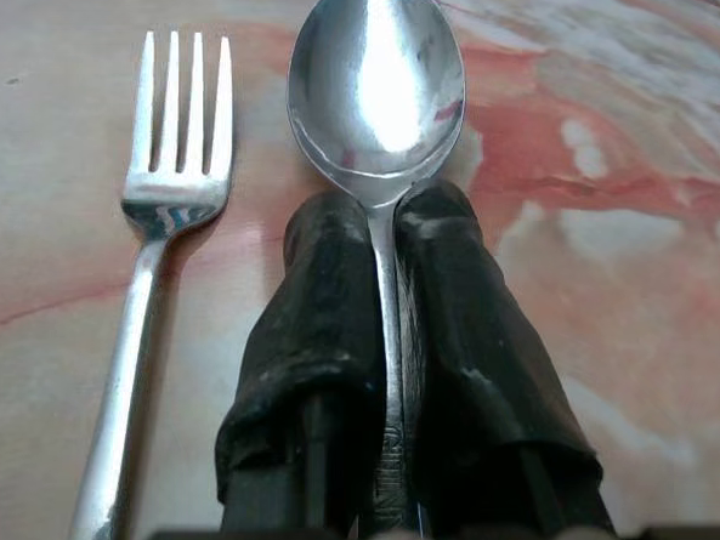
Give me the range from the camera to the spoon seen at (378, 75). Tell me briefly.
Close to 4.7 inches.
Any idea how far the spoon seen at (378, 75) is from the spot at pixel (94, 361)? Tell me briefly.
Around 3.5 inches.
How far is the spot at pixel (392, 75) from where the picture was taken? Tell me briefly.
Approximately 4.8 inches.
Which is more close to camera, the spot at pixel (94, 361) or the spot at pixel (645, 177)? Tell me briefly.
Looks like the spot at pixel (94, 361).
Does the spot at pixel (176, 267) appear closer to the camera than the spot at pixel (68, 125) in this picture?
Yes.
How far into the scene is the spot at pixel (538, 270), counting from the camera? Tell me briefly.
Roughly 4.8 inches from the viewpoint.
